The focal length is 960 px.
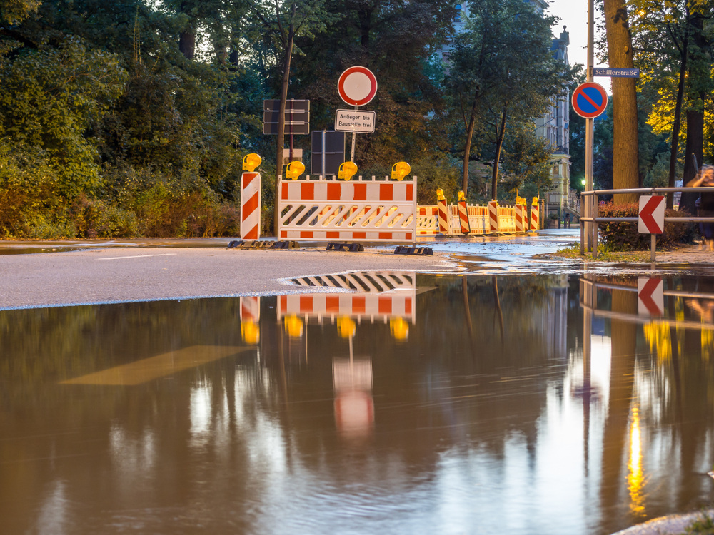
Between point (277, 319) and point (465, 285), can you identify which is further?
point (465, 285)

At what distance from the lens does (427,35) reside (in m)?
48.2

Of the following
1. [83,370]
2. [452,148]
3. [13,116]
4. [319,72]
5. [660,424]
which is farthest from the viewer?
[452,148]

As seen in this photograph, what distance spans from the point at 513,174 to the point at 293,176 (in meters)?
48.8

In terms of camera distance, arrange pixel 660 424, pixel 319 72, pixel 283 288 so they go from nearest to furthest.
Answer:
pixel 660 424 → pixel 283 288 → pixel 319 72

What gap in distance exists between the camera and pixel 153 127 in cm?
3300

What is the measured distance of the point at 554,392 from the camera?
16.1 ft

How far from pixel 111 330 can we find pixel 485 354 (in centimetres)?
292

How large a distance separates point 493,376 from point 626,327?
253 cm

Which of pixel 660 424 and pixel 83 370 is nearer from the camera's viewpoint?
pixel 660 424

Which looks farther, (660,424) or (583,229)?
(583,229)

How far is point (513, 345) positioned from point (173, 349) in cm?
230

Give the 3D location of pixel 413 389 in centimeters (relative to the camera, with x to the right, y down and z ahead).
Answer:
(29, 64, 500)

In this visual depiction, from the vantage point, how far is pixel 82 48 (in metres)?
29.0

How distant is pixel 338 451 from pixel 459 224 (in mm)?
34169

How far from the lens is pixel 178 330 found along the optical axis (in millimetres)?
7250

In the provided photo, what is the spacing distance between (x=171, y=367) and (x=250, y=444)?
198 centimetres

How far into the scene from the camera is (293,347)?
646 cm

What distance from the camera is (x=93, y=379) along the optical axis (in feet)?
17.5

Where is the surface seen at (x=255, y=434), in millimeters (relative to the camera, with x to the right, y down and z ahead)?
(-424, 703, 4016)

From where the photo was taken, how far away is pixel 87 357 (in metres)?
6.09

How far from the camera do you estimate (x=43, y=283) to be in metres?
10.9

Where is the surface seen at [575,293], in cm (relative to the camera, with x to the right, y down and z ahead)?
(237, 28, 1038)
